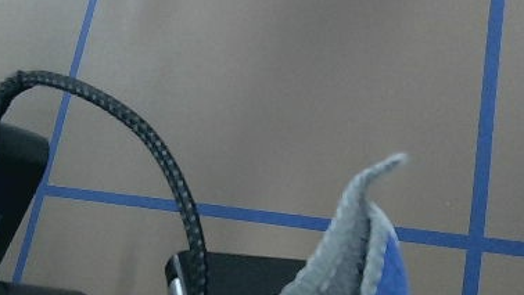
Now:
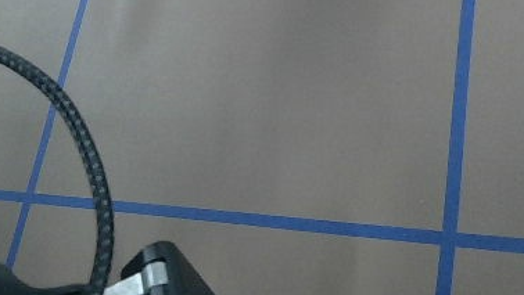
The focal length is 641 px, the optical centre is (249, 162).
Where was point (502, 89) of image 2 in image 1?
out of view
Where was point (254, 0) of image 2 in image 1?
out of view
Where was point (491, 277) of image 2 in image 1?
[518, 284]
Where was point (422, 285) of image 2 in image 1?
[447, 291]
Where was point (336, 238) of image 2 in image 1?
hidden
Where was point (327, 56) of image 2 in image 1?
[350, 50]
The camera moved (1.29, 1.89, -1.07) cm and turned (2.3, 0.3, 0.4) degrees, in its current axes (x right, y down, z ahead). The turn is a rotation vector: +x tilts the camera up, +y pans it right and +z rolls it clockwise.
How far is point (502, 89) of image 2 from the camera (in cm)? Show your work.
In image 1: out of view, so can't triangulate
Estimated depth ≈ 46.3 cm
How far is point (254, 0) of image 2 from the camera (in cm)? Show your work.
In image 1: out of view, so can't triangulate
Estimated depth ≈ 58.5 cm
